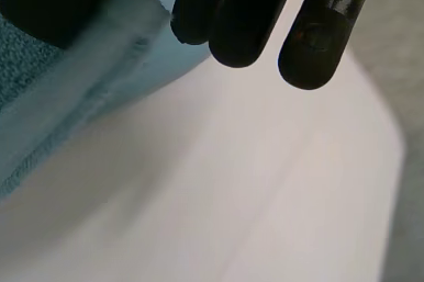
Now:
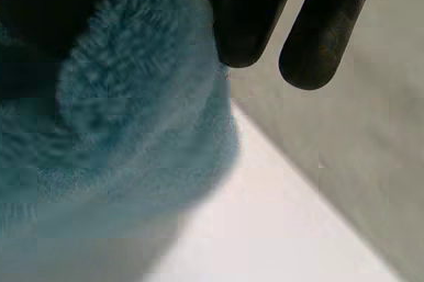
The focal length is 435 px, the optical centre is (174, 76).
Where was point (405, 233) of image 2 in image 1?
[384, 38]
